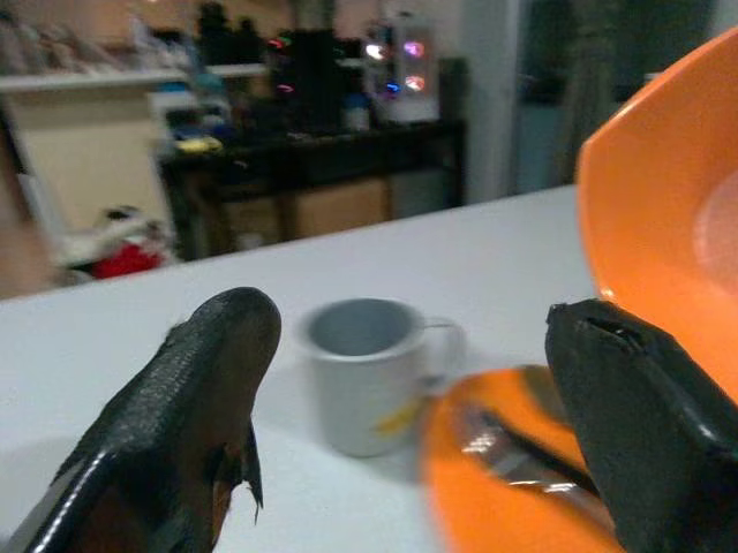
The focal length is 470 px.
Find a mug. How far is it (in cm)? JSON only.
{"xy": [359, 368], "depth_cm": 28.2}
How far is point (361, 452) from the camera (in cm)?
30.6
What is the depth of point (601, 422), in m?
0.08
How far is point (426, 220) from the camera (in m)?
0.84
